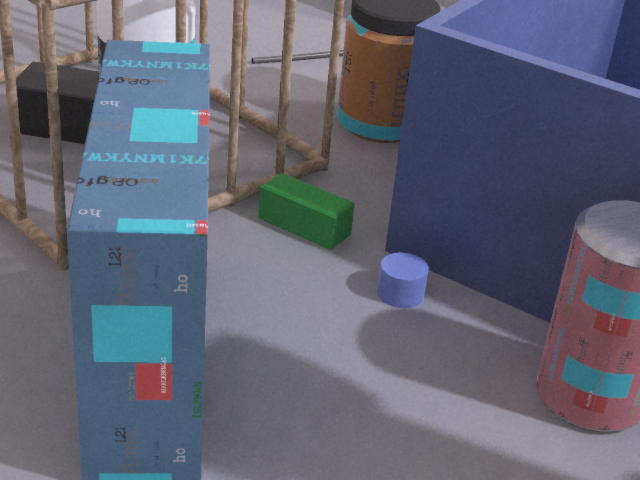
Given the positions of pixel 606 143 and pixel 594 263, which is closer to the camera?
pixel 594 263

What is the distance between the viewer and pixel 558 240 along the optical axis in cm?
67.7

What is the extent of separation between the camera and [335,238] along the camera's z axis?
0.755 meters

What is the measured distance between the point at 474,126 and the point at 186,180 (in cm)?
23.3

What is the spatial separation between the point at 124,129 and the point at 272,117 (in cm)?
37.8

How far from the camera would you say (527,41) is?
0.816m

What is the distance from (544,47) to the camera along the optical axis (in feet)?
2.800

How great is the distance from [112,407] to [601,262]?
26.2cm

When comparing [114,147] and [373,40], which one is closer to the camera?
[114,147]

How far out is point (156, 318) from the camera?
502 mm

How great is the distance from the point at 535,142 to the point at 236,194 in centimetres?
23.7

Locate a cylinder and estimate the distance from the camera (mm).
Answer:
(402,280), 697 mm

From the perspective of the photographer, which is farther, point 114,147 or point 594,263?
point 594,263

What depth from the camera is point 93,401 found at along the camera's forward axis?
20.75 inches

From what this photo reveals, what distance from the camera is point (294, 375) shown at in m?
0.644

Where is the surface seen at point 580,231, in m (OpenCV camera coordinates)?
(0.140, -0.005, 0.580)

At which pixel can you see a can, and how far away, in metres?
(597, 324), 0.583 metres

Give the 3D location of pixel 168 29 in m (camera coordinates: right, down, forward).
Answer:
(-0.102, -0.141, 0.722)

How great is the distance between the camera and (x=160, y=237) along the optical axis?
1.565 feet
